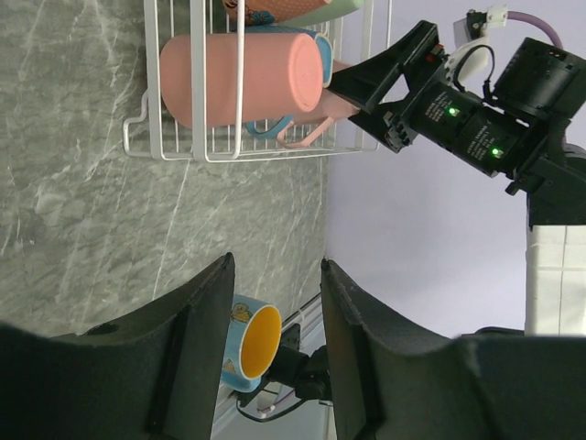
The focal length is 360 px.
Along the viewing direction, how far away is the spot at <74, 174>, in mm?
310 mm
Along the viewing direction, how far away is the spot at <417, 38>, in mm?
347 mm
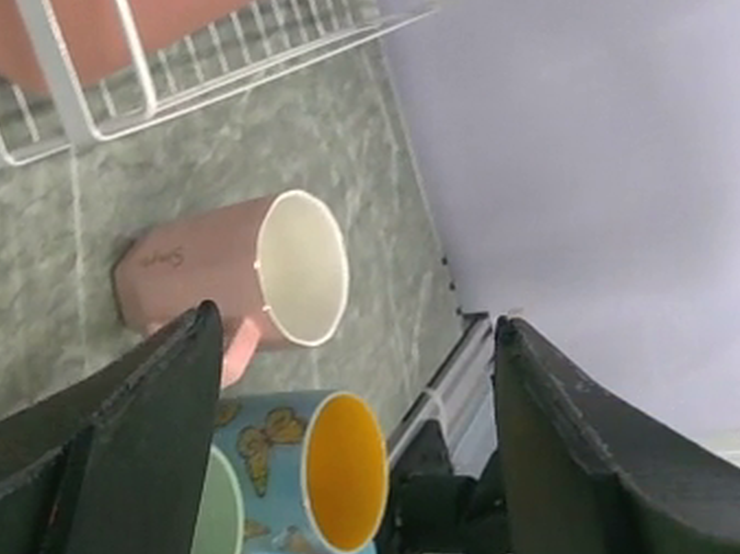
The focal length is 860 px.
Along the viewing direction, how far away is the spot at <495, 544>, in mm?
648 mm
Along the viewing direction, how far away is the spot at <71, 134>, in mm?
339 mm
